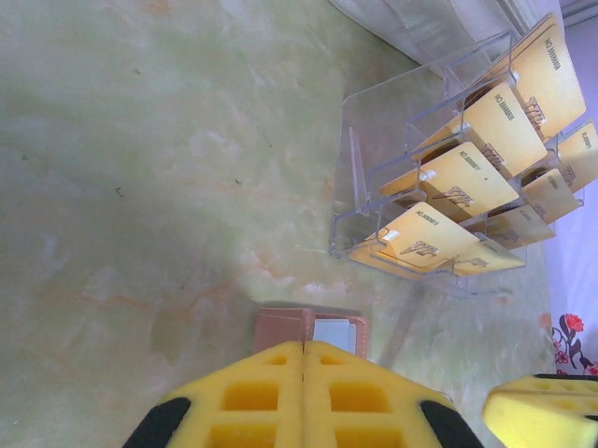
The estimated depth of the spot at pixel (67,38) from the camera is 124 millimetres.
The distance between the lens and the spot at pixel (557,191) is 267 millimetres.
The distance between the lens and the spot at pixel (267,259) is 177 millimetres.
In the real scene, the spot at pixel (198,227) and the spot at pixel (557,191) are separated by 259 millimetres, point to point.
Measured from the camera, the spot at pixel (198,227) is 153 millimetres away.
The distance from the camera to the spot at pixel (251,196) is 175 millimetres.
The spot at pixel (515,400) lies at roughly 161 millimetres from the camera.
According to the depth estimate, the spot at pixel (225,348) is 155 millimetres from the camera.
